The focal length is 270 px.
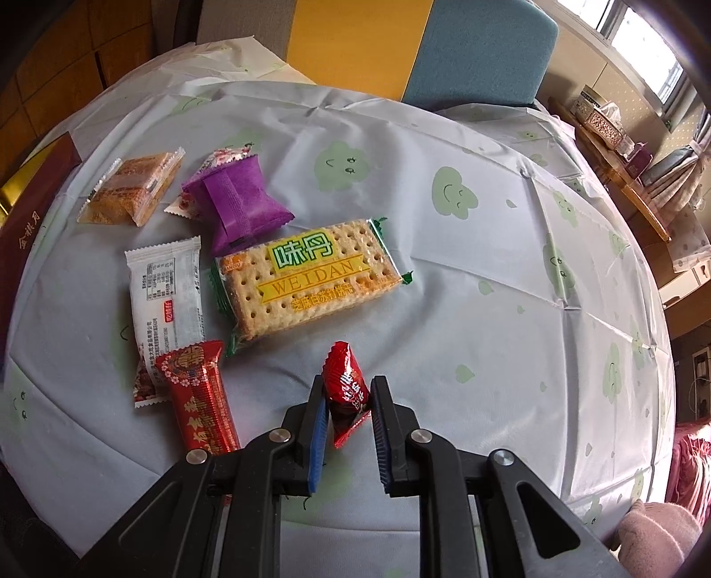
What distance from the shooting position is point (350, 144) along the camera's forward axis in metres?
0.212

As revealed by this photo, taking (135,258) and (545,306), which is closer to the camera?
(135,258)

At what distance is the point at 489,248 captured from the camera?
0.191 m

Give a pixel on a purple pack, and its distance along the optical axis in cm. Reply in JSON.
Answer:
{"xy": [241, 205], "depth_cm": 14.1}

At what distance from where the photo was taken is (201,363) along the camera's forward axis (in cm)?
10.8

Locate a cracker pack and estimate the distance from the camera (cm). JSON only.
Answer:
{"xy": [306, 275], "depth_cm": 13.7}

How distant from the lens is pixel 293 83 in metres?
0.254

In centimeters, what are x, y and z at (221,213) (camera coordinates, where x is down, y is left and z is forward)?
(-5.5, 7.3, 13.6)

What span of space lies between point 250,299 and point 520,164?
342 mm

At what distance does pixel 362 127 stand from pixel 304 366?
23.0cm

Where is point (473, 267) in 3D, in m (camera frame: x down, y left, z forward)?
(-0.031, -0.089, 0.180)

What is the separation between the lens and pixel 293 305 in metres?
0.130

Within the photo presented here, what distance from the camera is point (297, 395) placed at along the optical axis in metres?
0.130

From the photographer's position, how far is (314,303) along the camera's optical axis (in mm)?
132

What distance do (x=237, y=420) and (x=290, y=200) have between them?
144 millimetres

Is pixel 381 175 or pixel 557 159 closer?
pixel 381 175

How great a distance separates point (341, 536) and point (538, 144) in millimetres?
736

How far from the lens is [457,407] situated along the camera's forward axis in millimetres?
140

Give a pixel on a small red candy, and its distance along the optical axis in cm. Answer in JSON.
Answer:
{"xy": [345, 387], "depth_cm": 10.7}

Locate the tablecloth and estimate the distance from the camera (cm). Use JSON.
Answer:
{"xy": [489, 288], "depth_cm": 17.6}

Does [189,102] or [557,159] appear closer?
[189,102]
